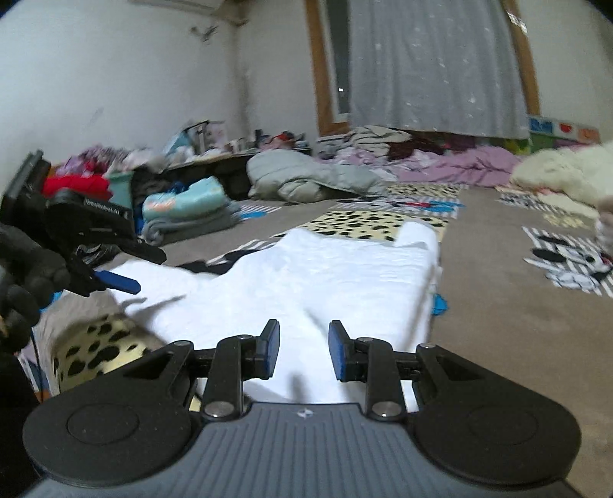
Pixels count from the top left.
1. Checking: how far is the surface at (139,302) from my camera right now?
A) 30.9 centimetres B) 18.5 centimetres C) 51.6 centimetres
A
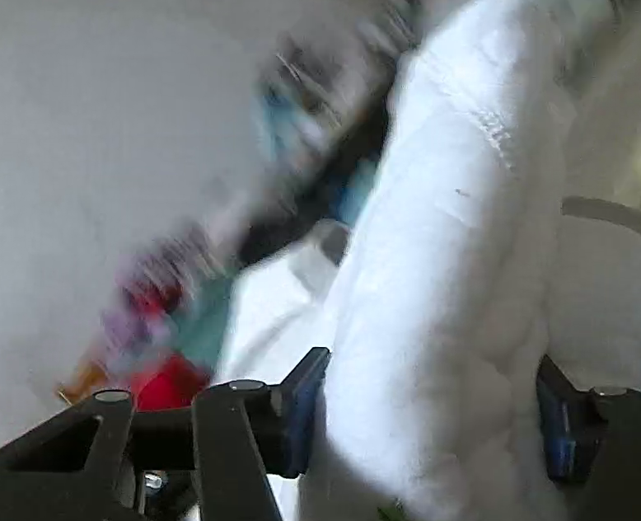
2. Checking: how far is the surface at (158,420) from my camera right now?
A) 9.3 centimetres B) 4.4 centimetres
A
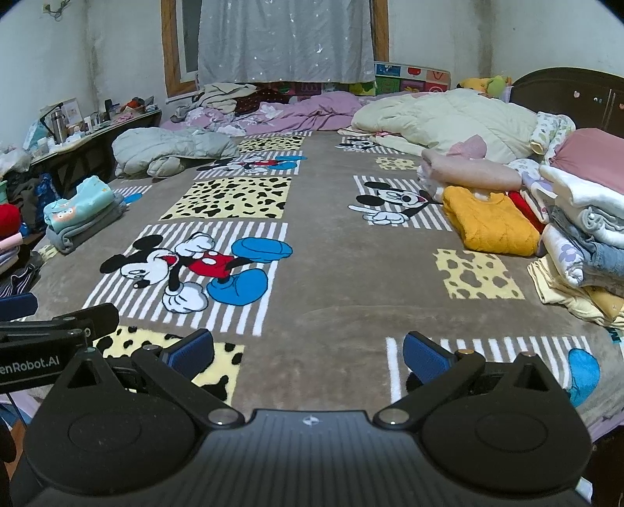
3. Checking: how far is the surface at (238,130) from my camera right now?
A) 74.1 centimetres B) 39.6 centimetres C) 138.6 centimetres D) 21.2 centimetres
C
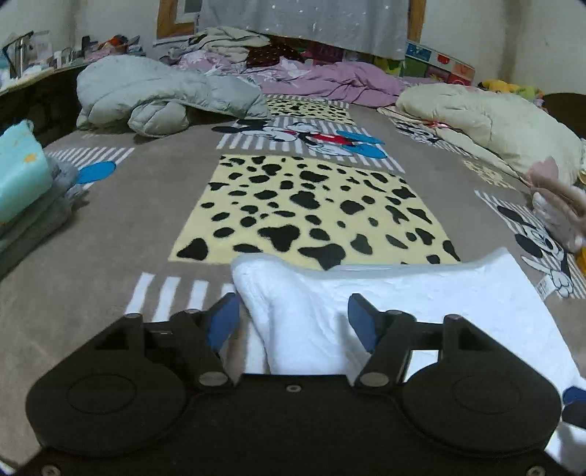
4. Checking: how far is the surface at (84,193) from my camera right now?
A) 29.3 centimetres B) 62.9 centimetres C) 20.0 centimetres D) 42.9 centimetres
A
